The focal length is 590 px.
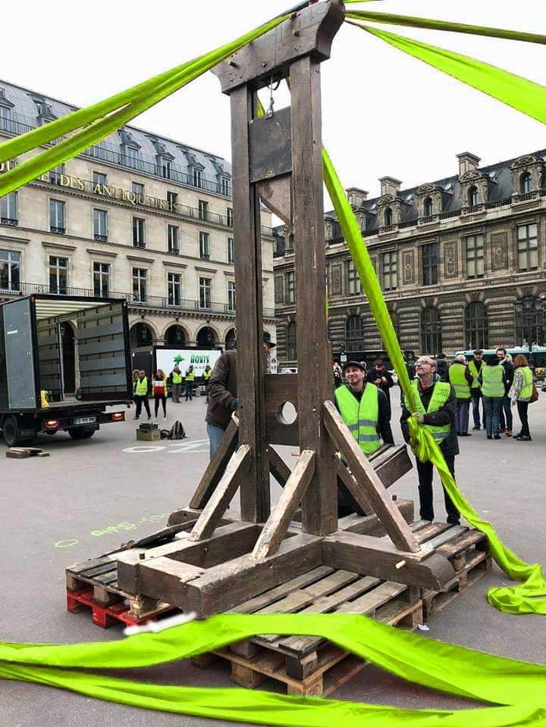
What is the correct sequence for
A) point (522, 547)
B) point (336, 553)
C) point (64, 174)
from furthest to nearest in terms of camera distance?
point (64, 174)
point (522, 547)
point (336, 553)

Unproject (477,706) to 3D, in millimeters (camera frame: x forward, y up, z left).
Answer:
(3008, -1758, -1047)

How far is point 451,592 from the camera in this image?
439cm

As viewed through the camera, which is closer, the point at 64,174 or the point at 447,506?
the point at 447,506

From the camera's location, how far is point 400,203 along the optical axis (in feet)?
172

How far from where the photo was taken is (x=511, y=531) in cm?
604

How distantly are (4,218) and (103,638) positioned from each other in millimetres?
38799

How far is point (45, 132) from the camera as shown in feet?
11.3

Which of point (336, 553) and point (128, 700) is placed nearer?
point (128, 700)

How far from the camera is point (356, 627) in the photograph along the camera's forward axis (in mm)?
3176

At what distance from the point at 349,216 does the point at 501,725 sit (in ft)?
11.2

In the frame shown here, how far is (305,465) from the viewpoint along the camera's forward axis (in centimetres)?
412

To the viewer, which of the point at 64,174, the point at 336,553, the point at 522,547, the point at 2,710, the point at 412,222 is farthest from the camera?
the point at 412,222

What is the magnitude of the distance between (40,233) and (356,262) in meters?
38.7

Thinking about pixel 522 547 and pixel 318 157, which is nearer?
pixel 318 157

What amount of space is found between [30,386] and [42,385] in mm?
4074

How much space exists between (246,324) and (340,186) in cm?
137

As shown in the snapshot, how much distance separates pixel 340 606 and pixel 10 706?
1.87 metres

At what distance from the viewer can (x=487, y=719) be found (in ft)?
8.98

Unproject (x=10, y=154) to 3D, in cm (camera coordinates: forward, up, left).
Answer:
(339, 121, 151)

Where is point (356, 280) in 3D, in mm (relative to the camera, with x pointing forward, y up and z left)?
(54250, 7674, -7744)

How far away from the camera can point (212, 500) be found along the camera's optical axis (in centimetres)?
423

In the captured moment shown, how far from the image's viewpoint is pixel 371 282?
177 inches
